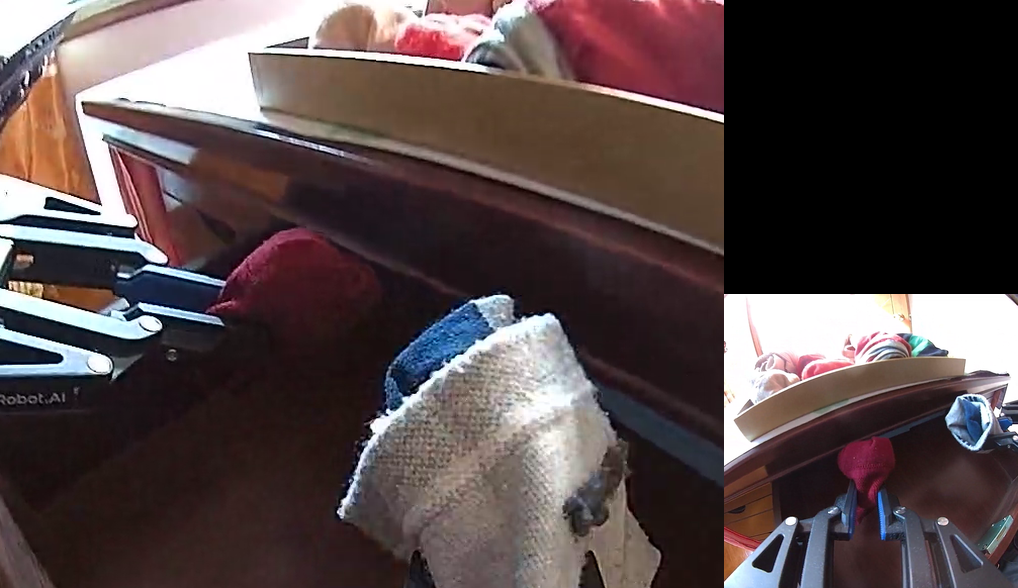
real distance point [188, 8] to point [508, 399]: 66in
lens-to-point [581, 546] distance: 3in
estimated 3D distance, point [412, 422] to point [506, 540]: 1in
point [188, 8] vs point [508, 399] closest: point [508, 399]
